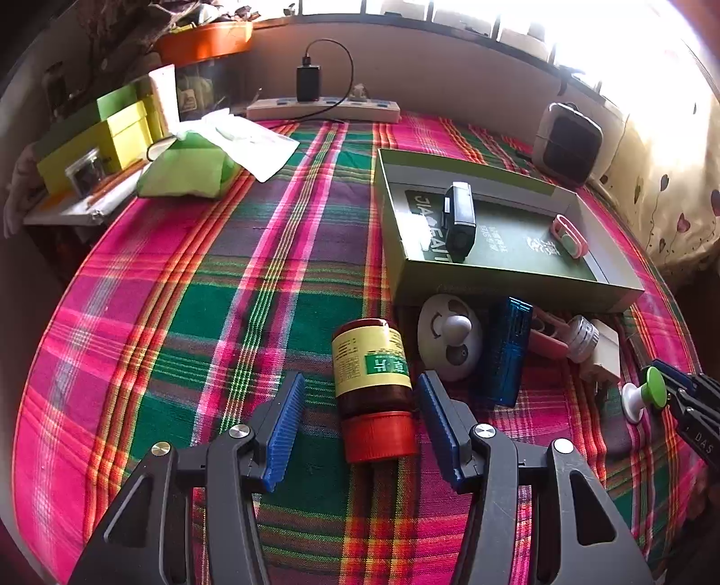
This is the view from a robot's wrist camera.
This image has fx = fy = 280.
Depth check: which is nearer the camera, the brown pill bottle near [372, 378] or the plaid tabletop near [270, 252]?
=> the brown pill bottle
what is distance of the green box near [509, 279] to the camera
Measure in centimeters.
=> ~13.7 centimetres
So how far away from us is the surface at [149, 310] in this picture (centimeters)?
=> ~14.2 centimetres
Is the surface at [514, 223] in excess of 50 centimetres from the lens? Reply YES or NO.
=> NO
Order the surface at [159, 416] and the surface at [516, 234] by distance to the camera: which is closest?
=> the surface at [159, 416]
